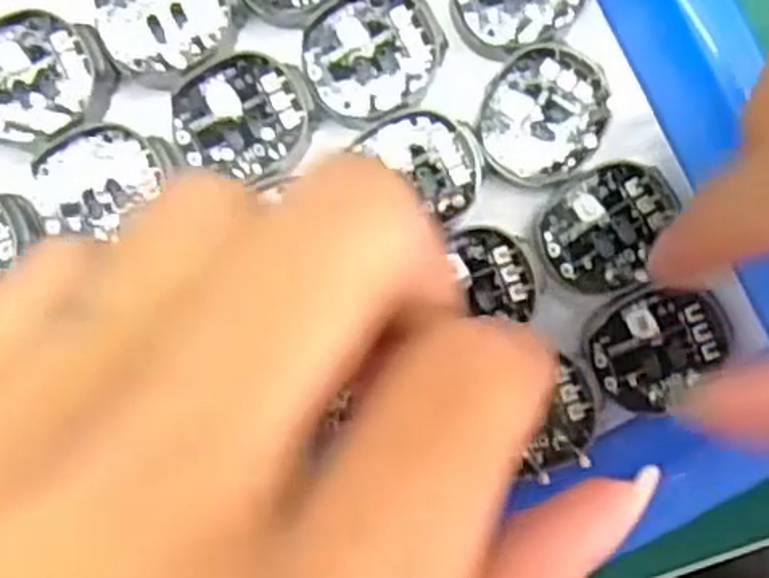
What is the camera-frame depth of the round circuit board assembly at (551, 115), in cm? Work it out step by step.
Edge pixels: (545, 44), (544, 186)
Real span across the view ≈ 2.9 cm
Span in the image = √((545 - 544)² + (186 - 44)²) = 142 px
Focal length ≈ 980 px
Distance = focal length · real span / span in the image = 980 · 2.9 / 142 = 20.0 cm
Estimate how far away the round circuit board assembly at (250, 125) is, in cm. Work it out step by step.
Edge pixels: (172, 117), (313, 117)
Real span across the view ≈ 2.9 cm
Span in the image = 313 - 172 = 141 px
Distance = focal length · real span / span in the image = 980 · 2.9 / 141 = 20.2 cm
